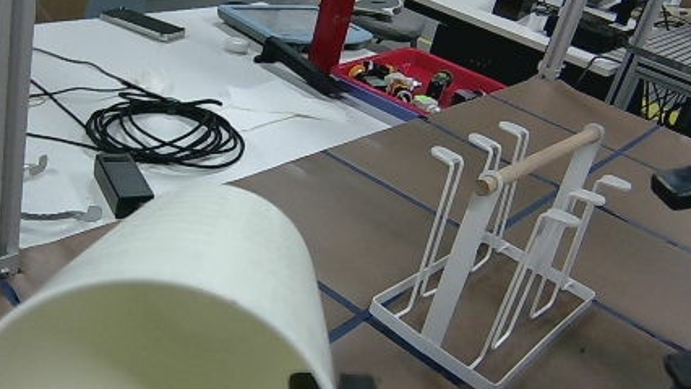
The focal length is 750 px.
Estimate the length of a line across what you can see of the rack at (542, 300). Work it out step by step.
Actual size ≈ 20.5 cm
Edge pixels: (454, 374), (541, 149)
Apparent size = √((541 - 454)² + (374 - 149)²) = 241 px
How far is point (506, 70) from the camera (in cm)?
218.2
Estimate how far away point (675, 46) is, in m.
2.06
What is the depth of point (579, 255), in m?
0.87
